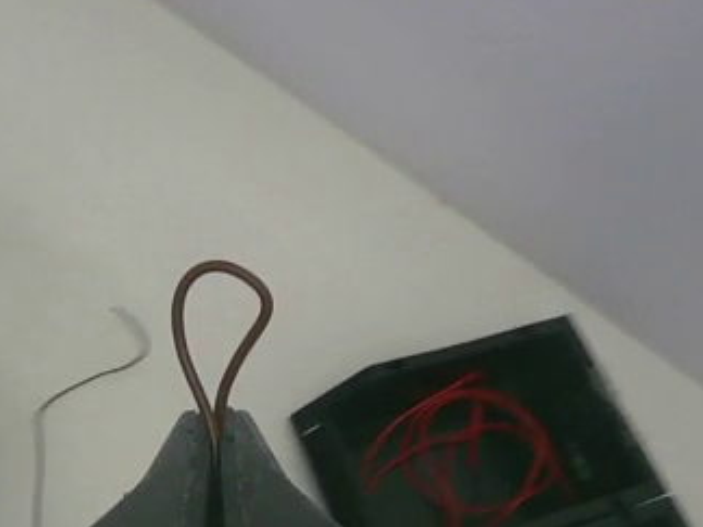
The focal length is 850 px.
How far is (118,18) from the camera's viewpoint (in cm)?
70.5

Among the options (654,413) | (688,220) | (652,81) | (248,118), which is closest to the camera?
(652,81)

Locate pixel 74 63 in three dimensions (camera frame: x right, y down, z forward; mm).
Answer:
(-222, -161, 667)

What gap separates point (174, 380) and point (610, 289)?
12.65 inches

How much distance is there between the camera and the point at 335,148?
2.242 feet

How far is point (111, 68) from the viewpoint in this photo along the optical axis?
0.67 metres

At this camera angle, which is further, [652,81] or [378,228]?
[378,228]

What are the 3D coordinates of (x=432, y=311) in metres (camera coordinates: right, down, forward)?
(0.056, 0.035, 0.621)

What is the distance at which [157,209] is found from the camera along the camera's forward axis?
2.003ft

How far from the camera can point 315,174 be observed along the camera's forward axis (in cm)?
66.3

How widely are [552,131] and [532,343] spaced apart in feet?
0.48

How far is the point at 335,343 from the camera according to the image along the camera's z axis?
1.922 feet

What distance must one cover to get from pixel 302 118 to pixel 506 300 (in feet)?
0.71

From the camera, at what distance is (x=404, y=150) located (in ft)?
2.21

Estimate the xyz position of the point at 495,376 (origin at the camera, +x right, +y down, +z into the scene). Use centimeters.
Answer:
(9.1, 7.3, 55.9)

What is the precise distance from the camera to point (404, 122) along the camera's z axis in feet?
2.16

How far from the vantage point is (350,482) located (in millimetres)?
489

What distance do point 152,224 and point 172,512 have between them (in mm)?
527

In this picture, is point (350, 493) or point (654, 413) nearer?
point (350, 493)

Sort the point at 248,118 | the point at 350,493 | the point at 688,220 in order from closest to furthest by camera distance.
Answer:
the point at 350,493 < the point at 688,220 < the point at 248,118

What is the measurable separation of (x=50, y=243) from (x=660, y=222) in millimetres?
407

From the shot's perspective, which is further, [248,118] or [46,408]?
[248,118]

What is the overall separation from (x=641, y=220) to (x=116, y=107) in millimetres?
388
